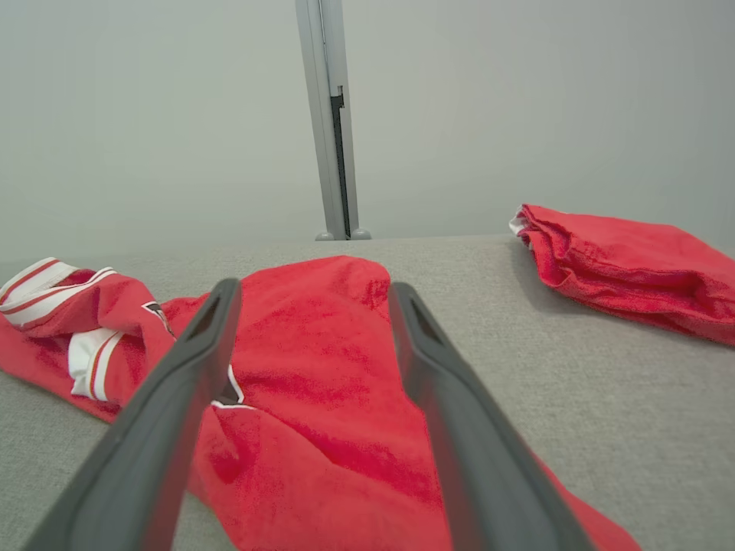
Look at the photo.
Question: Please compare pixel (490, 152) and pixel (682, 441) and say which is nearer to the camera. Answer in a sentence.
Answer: Pixel (682, 441) is closer to the camera.

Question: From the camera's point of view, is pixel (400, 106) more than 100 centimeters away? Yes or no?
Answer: No.

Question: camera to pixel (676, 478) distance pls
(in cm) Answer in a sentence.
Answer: Its depth is about 18.4 centimeters.

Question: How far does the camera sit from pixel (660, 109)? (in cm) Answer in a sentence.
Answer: I'd estimate 58.8 centimeters.

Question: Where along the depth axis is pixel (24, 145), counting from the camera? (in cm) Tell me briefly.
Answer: Approximately 65.7 centimeters.

